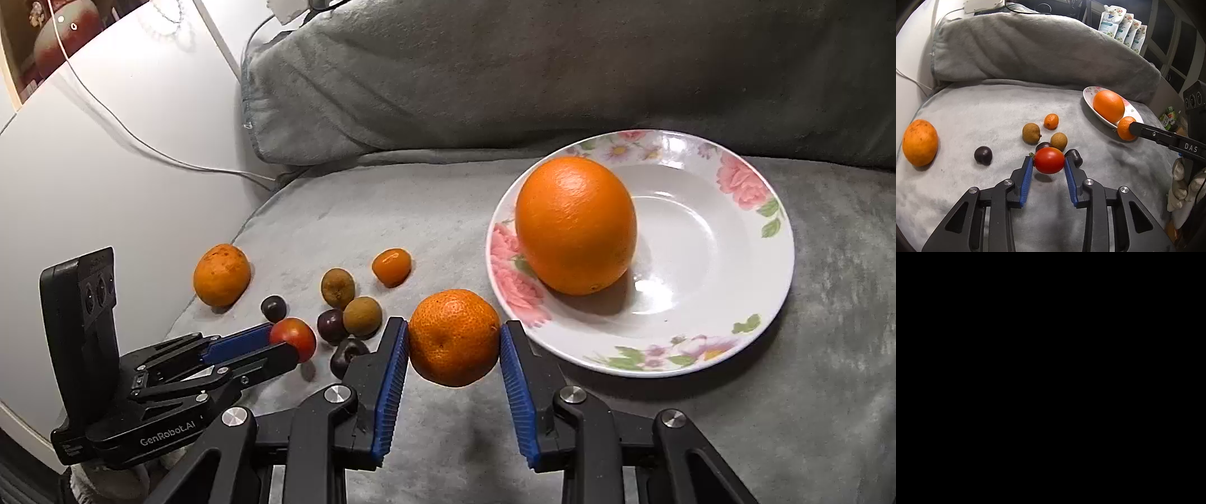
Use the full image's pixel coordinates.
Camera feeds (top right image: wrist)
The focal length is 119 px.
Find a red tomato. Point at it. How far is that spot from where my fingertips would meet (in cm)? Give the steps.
Where the fingertips would meet: pixel (1048, 159), depth ≈ 13.1 cm
Red tomato: pixel (1049, 160), depth ≈ 11.5 cm
Forward = object depth - fingertip depth = 11.5 - 13.1 = -1.6 cm
Right of the fingertips ≈ 0.1 cm
Down from the fingertips ≈ -0.4 cm
Total distance = √(forward² + right² + down²) = √((-1.6)² + 0.1² + (-0.4)²) = 1.7 cm
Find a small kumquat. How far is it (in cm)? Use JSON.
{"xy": [1051, 121], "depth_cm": 19.3}
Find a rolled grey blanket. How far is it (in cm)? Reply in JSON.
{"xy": [1031, 48], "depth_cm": 22.3}
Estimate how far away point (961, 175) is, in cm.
11.3
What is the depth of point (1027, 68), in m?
0.26
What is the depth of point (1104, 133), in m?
0.22
